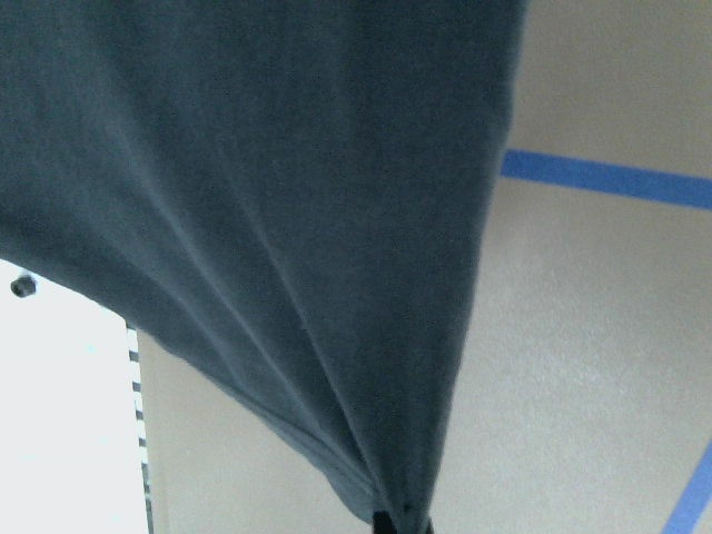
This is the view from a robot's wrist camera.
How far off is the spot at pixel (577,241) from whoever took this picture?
approx. 0.180 m
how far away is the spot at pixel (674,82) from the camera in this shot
approx. 0.155 m
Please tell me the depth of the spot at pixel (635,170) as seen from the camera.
approx. 0.167 m
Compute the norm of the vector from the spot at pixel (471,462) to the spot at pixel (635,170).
approx. 0.138 m
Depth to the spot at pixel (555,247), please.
approx. 0.183 m
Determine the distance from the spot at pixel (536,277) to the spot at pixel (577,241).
approx. 0.019 m
